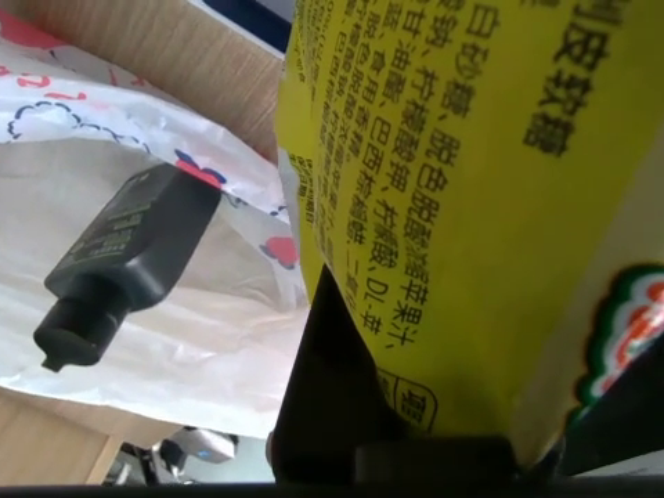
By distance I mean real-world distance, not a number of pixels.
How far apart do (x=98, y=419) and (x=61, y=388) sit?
323 mm

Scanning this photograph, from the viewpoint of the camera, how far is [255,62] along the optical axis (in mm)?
254

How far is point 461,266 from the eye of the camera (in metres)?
0.060

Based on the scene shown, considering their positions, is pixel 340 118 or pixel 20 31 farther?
pixel 20 31

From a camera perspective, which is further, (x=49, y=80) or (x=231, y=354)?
(x=231, y=354)

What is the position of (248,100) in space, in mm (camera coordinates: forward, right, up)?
(267, -49, 87)

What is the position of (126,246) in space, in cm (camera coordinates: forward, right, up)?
(23.2, -10.4, 0.1)

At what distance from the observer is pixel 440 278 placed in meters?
0.063

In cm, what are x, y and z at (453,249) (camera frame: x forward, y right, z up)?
(6.0, 1.6, 0.0)

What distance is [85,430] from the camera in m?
0.610

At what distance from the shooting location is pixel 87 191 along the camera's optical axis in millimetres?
321

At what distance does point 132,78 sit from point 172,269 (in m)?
0.106

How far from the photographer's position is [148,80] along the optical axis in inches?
10.11

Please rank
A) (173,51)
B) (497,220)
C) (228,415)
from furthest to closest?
(228,415)
(173,51)
(497,220)

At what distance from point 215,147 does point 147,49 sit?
2.81 inches

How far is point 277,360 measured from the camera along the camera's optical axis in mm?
336

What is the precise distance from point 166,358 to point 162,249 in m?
0.118

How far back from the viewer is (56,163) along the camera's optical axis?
309 mm

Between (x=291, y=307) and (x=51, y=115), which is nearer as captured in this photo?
(x=51, y=115)

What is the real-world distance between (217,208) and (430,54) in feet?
0.905

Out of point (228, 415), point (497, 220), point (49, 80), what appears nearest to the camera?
point (497, 220)

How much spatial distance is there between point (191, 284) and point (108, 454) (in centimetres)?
39.1

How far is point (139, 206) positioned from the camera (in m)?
0.255
